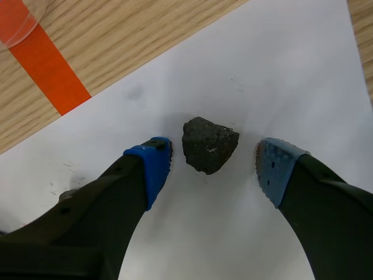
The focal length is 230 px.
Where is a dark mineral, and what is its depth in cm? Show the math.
Position in the image: (209, 144)
Edge pixels: (182, 138), (231, 155)
Apparent size = √((231 - 182)² + (155 - 138)²) = 52 px
Real size ≈ 2.4 cm
Depth = focal length · real size / apparent size = 230 · 2.4 / 52 = 10.6 cm
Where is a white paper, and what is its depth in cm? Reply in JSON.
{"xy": [280, 70], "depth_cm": 10.0}
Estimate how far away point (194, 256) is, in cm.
15.1
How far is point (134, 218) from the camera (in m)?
0.105
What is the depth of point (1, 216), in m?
0.143
